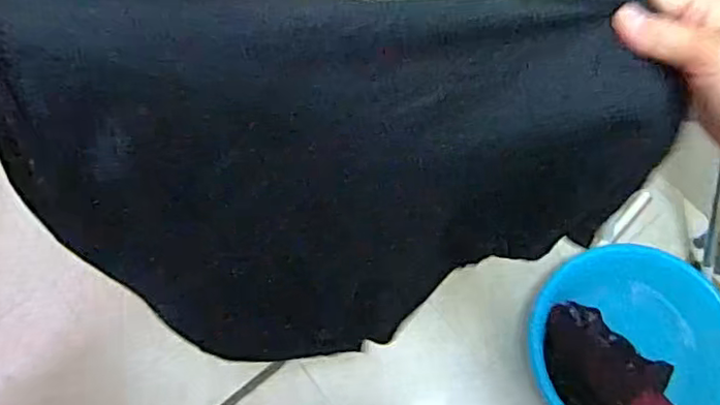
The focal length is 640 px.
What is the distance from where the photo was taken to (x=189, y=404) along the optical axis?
1.443 m

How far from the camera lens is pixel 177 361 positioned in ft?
4.776

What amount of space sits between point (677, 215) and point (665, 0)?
129.0 centimetres

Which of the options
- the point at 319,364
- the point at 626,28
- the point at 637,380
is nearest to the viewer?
the point at 626,28

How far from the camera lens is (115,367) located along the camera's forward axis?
1.541m

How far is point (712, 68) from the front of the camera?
0.988 feet

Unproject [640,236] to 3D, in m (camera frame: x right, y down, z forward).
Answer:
(0.684, 0.082, 1.505)

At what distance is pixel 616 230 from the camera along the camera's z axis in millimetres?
1500

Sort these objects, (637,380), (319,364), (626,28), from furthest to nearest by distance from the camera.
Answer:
(319,364) → (637,380) → (626,28)

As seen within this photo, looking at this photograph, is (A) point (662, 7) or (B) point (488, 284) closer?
(A) point (662, 7)

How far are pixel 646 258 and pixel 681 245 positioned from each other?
0.654 feet

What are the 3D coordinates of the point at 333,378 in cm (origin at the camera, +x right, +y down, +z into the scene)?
(-5.8, 39.6, 145.1)

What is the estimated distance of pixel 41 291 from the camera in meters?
1.517

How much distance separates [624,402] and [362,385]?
22.27 inches

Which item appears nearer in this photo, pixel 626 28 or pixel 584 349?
pixel 626 28

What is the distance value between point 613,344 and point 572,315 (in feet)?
0.340

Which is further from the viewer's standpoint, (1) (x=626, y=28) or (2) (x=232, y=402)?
(2) (x=232, y=402)

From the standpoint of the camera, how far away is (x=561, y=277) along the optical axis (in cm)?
140.3

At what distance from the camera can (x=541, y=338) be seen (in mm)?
1344

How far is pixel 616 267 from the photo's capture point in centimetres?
137.0

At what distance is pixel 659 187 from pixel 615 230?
0.149 metres

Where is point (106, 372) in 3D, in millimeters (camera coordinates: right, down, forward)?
(-584, 394, 1538)

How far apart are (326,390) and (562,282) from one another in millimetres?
581
